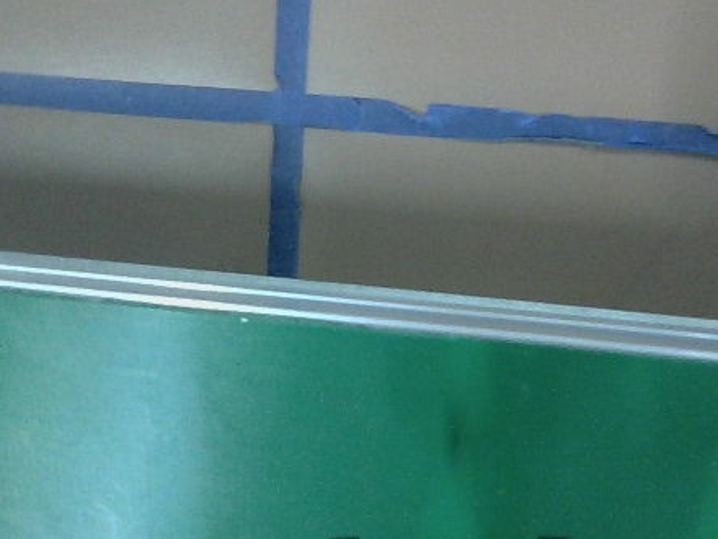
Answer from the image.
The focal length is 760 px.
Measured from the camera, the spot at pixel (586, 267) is 230 mm away.
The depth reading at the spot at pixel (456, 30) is 220 mm.
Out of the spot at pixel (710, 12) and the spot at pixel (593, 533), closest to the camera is the spot at pixel (593, 533).
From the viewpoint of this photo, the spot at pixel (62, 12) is 241 mm away.
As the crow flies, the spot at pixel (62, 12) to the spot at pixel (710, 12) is 190 mm.
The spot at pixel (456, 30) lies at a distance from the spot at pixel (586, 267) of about 80 mm.
